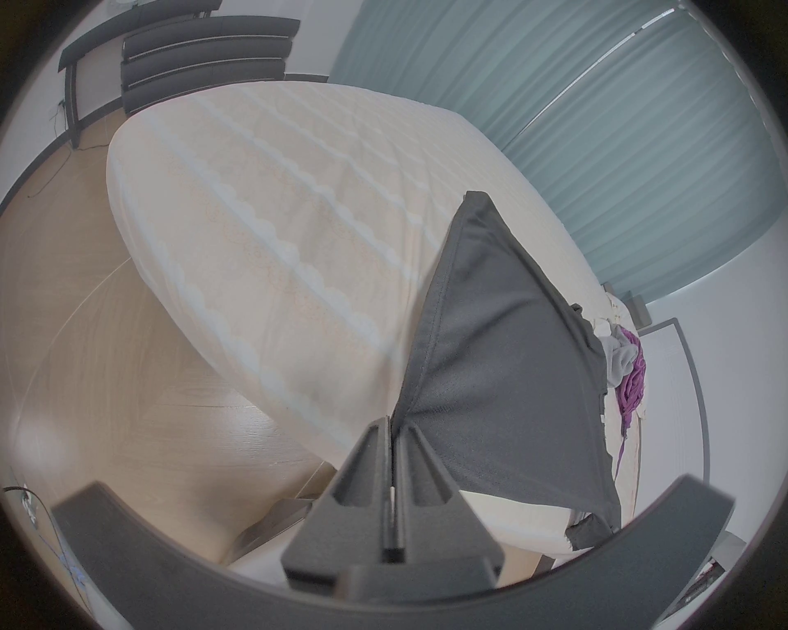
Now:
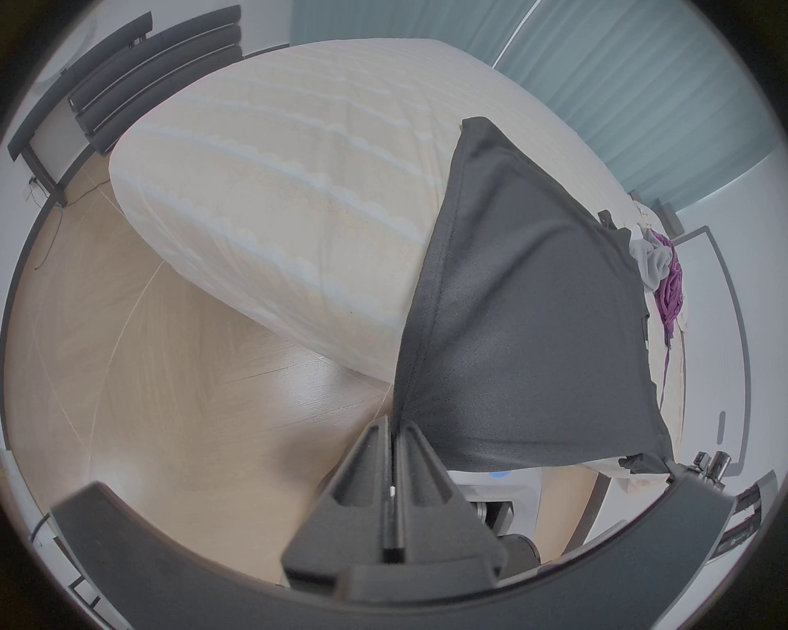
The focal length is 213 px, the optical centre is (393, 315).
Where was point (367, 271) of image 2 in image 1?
[312, 370]
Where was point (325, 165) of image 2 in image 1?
[298, 234]
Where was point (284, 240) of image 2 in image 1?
[231, 313]
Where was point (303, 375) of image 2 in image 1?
[242, 418]
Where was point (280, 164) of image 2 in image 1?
[253, 220]
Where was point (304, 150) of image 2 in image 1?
[283, 209]
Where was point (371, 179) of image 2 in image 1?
[343, 261]
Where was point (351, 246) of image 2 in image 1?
[300, 338]
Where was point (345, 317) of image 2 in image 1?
[280, 410]
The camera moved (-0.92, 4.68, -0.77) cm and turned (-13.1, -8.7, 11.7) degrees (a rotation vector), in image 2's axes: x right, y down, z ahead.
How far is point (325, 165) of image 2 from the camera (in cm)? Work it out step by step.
Match in image 1: (298, 234)
Lens distortion: too large to triangulate
Estimated depth ~ 16.5 cm
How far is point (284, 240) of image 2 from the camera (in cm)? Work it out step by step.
Match in image 1: (231, 313)
Lens distortion: too large to triangulate
Estimated depth ~ 14.9 cm
